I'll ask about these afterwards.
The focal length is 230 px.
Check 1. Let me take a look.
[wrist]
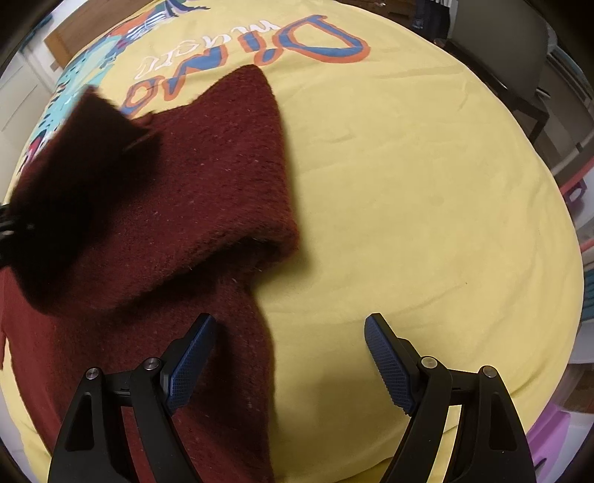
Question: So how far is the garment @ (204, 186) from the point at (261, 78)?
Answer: Around 115 millimetres.

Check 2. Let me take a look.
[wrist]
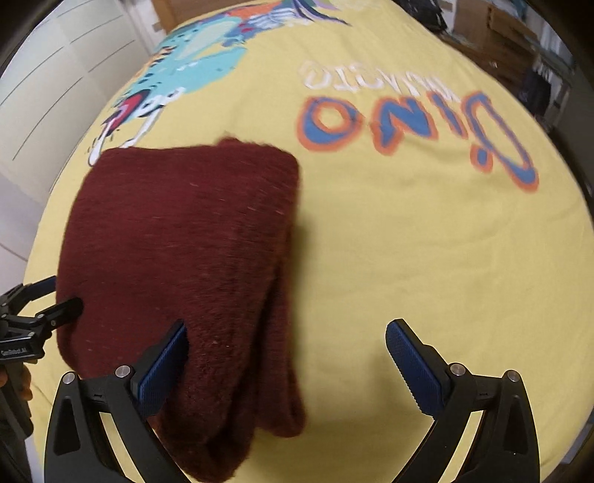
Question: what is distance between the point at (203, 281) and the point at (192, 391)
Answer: It comes to 56 millimetres.

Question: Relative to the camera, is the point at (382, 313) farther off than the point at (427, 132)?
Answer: no

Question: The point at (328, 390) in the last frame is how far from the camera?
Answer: Close to 141 millimetres.

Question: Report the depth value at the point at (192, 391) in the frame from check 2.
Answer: It's 87 millimetres away.

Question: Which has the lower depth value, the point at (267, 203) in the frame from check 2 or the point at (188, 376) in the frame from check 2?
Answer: The point at (188, 376) in the frame from check 2 is in front.

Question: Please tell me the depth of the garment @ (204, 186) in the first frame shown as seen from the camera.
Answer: It's about 125 millimetres away.

